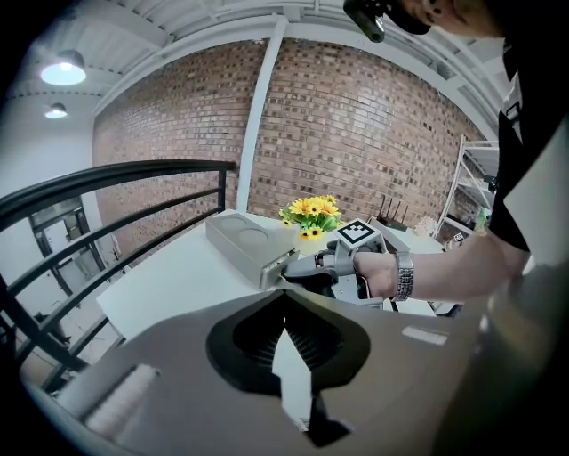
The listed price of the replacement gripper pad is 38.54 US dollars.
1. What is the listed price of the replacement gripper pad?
38.54 US dollars
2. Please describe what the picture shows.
A wide-angle view shows a person wearing a metal wristwatch and holding a device with a black-and-white square marker above a white surface, with yellow flowers, a black railing and a brick wall beyond.
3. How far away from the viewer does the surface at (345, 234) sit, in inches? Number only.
8.9
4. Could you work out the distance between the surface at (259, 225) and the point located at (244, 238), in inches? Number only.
3.2
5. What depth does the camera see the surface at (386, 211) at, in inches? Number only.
43.6
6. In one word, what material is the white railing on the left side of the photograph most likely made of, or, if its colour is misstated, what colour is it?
Black
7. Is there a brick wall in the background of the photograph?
Yes, there is.
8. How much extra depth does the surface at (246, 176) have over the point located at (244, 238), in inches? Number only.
29.1
